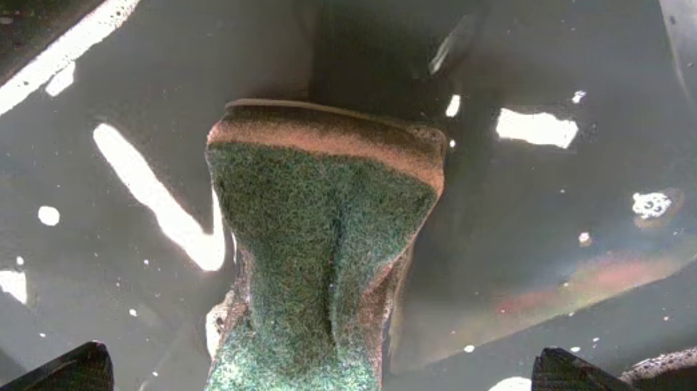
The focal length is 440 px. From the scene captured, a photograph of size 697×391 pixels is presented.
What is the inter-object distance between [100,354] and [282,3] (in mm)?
86

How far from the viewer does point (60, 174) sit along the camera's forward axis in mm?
117

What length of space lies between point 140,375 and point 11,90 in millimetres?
104

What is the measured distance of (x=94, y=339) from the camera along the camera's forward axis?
0.472 ft

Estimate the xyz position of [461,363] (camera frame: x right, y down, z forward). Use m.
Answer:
(0.037, 0.055, 0.142)

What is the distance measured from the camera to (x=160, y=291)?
0.439 ft

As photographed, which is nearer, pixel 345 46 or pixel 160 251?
pixel 345 46

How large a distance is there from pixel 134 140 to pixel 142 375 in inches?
3.58

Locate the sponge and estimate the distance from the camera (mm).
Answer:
[321, 254], 95 mm

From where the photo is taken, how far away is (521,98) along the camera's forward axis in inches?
4.14

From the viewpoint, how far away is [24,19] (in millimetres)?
89

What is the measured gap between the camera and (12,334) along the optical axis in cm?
14.4

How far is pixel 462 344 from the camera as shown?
5.45 inches

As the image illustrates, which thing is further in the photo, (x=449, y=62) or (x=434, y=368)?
(x=434, y=368)

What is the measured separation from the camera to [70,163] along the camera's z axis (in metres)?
0.12

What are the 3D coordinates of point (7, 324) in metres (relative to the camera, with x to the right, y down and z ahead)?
(-0.120, 0.045, 0.142)

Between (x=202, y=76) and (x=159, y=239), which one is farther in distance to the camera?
(x=159, y=239)

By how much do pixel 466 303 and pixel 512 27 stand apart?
7.7cm
